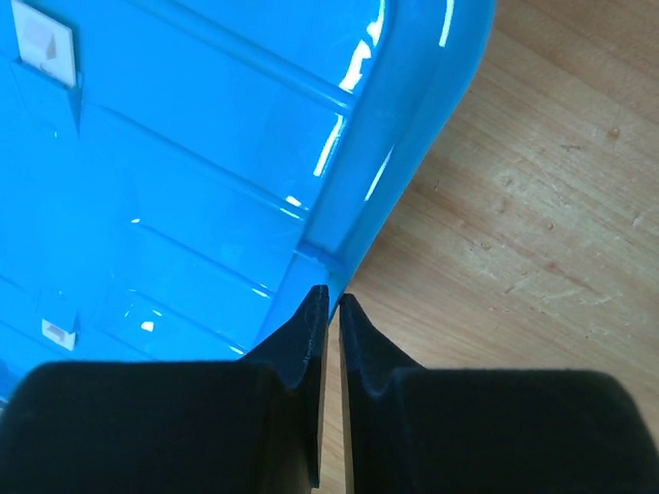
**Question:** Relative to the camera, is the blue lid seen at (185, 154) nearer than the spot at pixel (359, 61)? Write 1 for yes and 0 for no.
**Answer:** 0

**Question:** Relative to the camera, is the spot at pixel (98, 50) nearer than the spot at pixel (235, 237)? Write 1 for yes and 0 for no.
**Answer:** 1

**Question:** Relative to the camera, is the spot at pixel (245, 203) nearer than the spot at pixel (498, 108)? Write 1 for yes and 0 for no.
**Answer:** 0

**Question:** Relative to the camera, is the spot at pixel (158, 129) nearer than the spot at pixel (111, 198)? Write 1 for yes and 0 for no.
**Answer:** 1

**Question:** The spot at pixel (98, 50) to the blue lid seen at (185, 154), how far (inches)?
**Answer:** Roughly 1.6 inches

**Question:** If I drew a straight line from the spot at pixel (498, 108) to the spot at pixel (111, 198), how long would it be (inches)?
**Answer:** Roughly 5.7 inches

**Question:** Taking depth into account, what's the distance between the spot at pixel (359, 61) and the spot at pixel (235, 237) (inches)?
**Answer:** Roughly 3.1 inches

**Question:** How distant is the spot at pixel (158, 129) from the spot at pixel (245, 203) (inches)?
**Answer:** Roughly 1.5 inches

